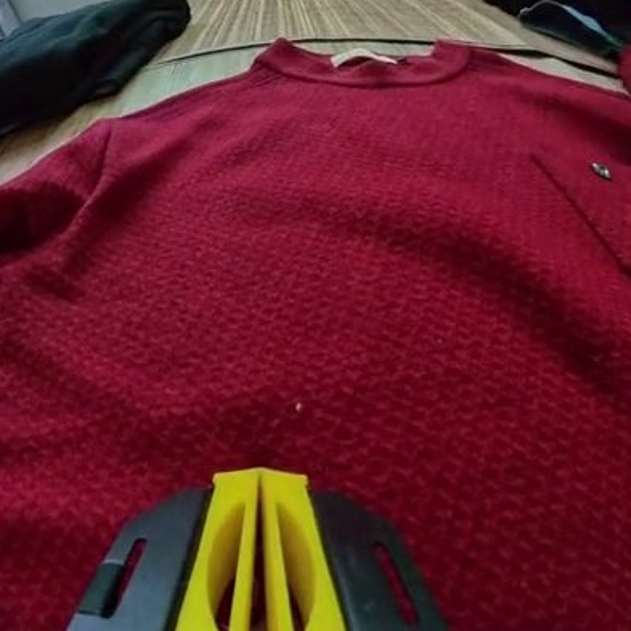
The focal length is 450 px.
Prompt: depth of the spot at (291, 265)
Answer in centimeters. Answer in JSON.
Response: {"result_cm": 22.4}

Prompt: Which has more distance from the camera: the spot at (238, 273) or the spot at (593, 609)? Answer in JSON.
Response: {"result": "spot at (238, 273)"}

Prompt: distance camera the spot at (519, 341)
Answer in centimeters. Answer in JSON.
Response: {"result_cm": 18.8}

Prompt: Quick one: the spot at (490, 341) or the spot at (382, 105), which is farther out from the camera? Answer in JSON.
Response: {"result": "spot at (382, 105)"}

Prompt: please estimate depth for the spot at (18, 355)
Answer in centimeters. Answer in JSON.
Response: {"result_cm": 19.6}

Prompt: Based on this photo, what's the distance between the spot at (519, 341) and the spot at (291, 265), in centimeters? Answer in JSON.
Response: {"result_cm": 10.9}

